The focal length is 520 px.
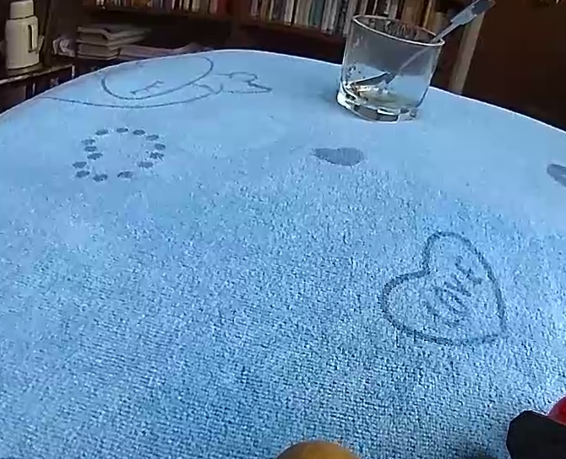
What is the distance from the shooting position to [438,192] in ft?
0.999

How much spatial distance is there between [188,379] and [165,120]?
0.702 ft

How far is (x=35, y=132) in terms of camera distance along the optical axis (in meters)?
0.295

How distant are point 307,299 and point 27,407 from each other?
114 mm

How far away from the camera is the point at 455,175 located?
13.10 inches

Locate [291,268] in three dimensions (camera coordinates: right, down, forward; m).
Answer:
(0.003, 0.017, 0.222)

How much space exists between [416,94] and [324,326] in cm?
28.6

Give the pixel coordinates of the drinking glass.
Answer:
[389,68]

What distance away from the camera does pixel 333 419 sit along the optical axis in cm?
15.8

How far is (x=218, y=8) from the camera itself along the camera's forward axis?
78.32 inches

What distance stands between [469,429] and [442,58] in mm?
1805

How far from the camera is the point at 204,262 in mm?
214

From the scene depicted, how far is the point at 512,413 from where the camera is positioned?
0.170 m

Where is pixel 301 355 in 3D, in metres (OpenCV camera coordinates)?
(0.006, 0.045, 0.180)

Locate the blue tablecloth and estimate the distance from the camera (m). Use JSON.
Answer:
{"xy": [171, 269], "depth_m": 0.207}

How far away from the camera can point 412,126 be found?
405 mm

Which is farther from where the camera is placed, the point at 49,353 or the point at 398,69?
the point at 398,69

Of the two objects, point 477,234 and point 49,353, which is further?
point 477,234

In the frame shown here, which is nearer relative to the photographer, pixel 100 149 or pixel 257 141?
pixel 100 149
